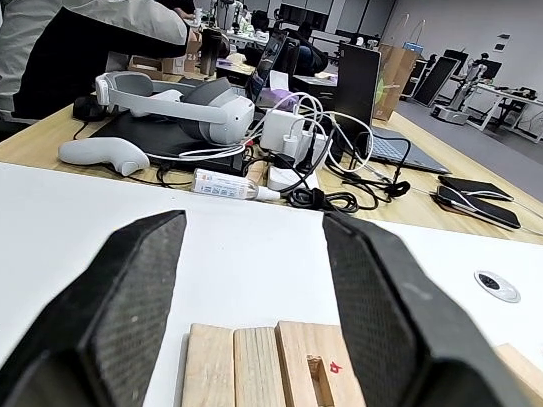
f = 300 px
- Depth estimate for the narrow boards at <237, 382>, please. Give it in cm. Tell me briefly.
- 21.4 cm, roughly.
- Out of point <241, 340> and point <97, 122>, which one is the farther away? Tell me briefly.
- It's point <97, 122>.
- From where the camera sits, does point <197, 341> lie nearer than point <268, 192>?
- yes
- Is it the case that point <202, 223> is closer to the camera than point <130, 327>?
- no
